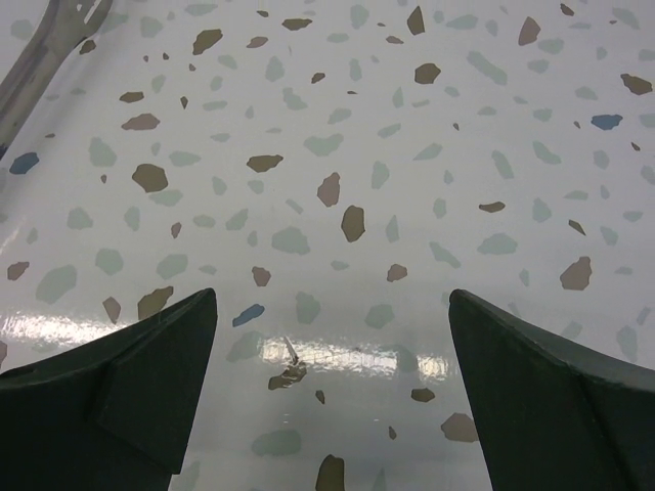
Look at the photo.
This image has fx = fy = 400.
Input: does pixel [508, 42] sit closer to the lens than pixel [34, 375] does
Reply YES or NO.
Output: NO
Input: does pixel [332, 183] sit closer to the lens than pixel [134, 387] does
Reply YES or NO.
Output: NO
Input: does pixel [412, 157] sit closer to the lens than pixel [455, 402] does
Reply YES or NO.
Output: NO
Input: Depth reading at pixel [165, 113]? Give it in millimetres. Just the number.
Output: 233
